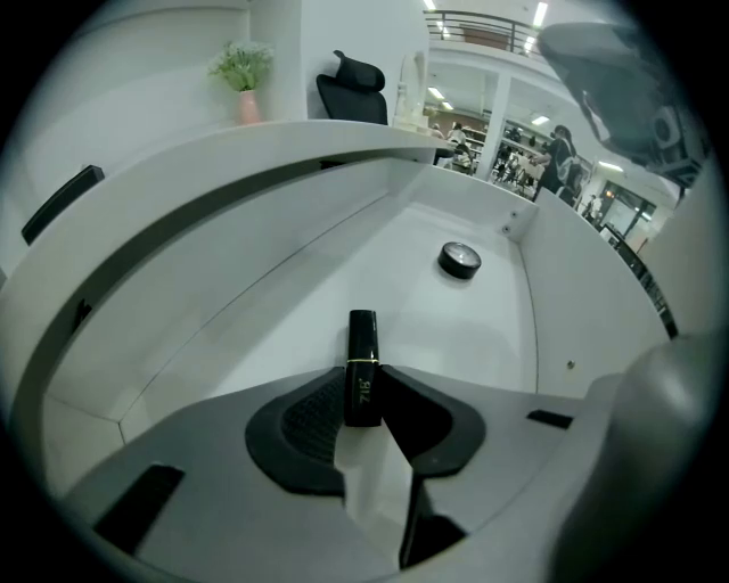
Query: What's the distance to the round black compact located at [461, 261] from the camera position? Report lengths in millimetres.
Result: 171 millimetres
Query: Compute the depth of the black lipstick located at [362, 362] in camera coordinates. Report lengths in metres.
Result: 0.106 metres
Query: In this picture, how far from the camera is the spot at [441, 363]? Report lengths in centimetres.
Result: 11.7 centimetres
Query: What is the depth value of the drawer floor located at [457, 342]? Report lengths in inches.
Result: 5.1 inches
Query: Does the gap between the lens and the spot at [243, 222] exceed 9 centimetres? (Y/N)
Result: Y
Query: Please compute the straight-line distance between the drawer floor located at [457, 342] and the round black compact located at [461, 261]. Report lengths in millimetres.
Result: 90 millimetres
